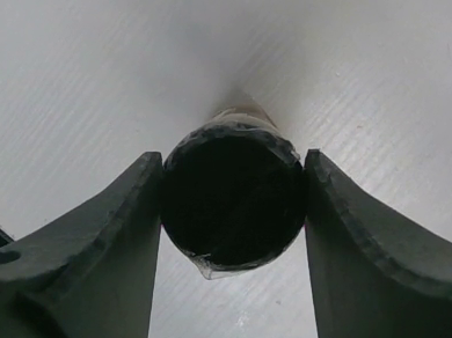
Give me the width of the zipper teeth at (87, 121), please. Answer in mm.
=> Zipper teeth not found.
Do you have the small black-topped container in sight? Yes or no?
=> Yes.
